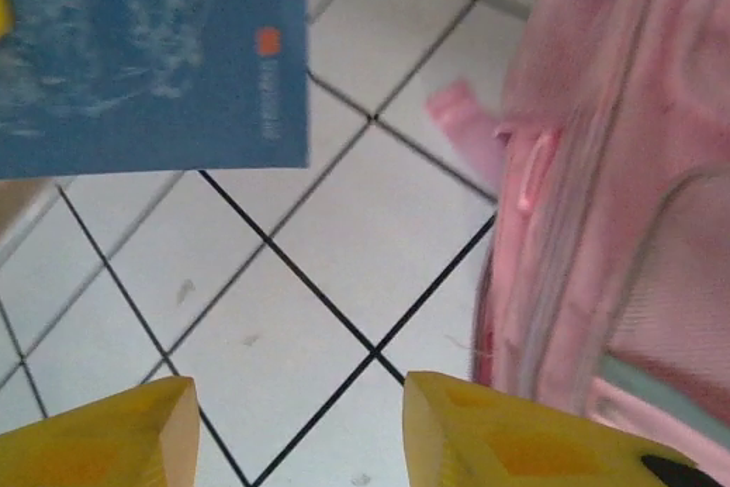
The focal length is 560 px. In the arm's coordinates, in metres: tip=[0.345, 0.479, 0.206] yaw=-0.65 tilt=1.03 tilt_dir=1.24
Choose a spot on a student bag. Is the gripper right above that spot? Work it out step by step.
Student bag: pixel (623, 137)
Spot straight below the gripper: (498, 455)
Offset right in the picture ~ 0.079 m
Offset up in the picture ~ 0.111 m
Picture right, in the arm's axes = (cos(yaw), sin(yaw)) = (cos(-0.65), sin(-0.65)) = (0.796, -0.605)
Picture up, in the arm's axes = (-sin(yaw), cos(yaw)) = (0.605, 0.796)
Move = offset right * picture right + offset up * picture up = 0.079 * (0.796, -0.605) + 0.111 * (0.605, 0.796) = (0.130, 0.041) m
Target = tip + move = (0.345, 0.479) + (0.130, 0.041) = (0.475, 0.520) m
Length of the move = sqrt(0.130**2 + 0.041**2) = 0.136 m
Lined up (within 0.02 m)? 0.136 >= 0.02, so no
